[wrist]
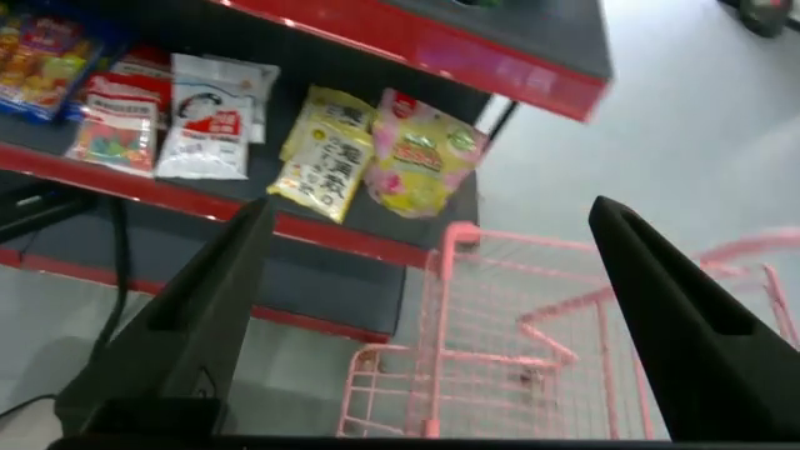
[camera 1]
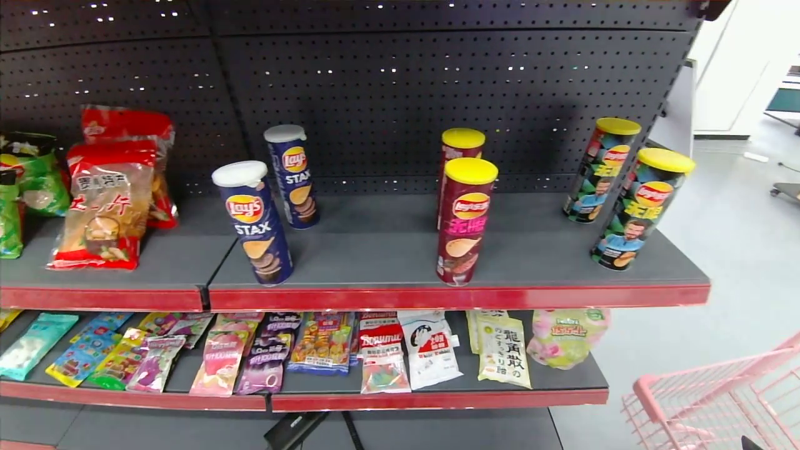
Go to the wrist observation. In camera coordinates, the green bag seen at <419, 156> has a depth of 643 millimeters.
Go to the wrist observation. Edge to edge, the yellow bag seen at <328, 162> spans 121 millimeters.
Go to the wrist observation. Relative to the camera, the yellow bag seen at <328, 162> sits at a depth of 721 millimeters.
